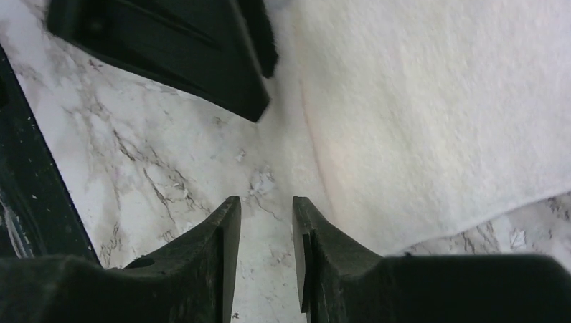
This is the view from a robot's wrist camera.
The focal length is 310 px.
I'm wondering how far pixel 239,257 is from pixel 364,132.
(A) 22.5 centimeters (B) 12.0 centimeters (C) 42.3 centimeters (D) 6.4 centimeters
(B)

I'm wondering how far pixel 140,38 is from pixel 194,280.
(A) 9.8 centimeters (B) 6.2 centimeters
(A)

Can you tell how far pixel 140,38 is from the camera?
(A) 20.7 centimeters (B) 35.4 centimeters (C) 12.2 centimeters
(C)

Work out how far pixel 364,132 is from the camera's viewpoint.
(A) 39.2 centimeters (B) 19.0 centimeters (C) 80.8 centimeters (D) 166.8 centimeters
(B)

